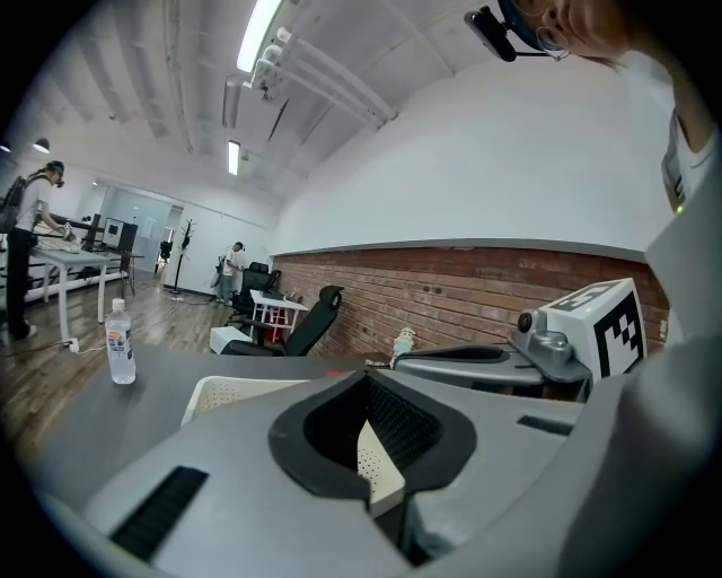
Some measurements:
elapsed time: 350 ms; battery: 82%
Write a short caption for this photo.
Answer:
Gripper's view of a bright workspace
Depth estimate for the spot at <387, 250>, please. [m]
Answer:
Maybe 1.185 meters.
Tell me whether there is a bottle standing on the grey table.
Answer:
Yes, a clear bottle with a label is standing on the grey table.
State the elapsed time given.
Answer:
The elapsed time is 350 ms.
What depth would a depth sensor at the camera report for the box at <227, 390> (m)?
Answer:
Somewhere near 0.232 meters.
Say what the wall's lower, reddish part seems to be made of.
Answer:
It seems to be made of brick.
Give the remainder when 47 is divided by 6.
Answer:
The remainder is 5.
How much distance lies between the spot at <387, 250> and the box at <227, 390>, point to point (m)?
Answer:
1.133 meters or so.
